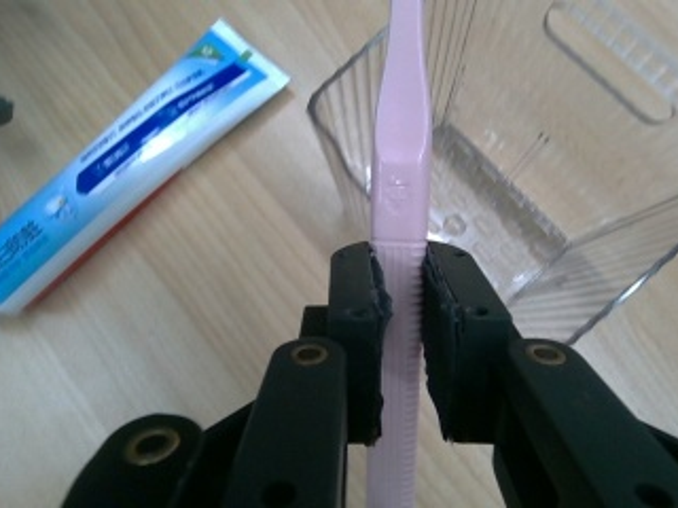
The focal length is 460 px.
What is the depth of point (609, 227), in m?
0.212
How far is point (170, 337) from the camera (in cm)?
24.0
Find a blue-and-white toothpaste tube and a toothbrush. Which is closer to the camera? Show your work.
Blue-and-white toothpaste tube: pixel (221, 79), depth ≈ 25.3 cm
Toothbrush: pixel (399, 172), depth ≈ 8.6 cm
Comparison: 8.6 < 25.3
Answer: toothbrush
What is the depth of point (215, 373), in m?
0.235
